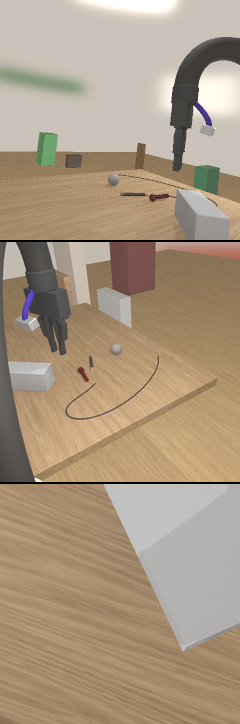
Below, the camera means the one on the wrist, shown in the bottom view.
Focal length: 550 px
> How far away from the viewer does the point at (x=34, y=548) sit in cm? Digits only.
20.8
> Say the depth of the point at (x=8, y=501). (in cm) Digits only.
20.3
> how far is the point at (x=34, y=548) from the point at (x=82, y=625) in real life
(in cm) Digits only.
3.6
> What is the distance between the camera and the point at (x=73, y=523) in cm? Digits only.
20.6
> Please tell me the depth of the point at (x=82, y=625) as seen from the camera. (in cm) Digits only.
21.7
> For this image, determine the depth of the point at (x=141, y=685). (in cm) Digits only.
22.4
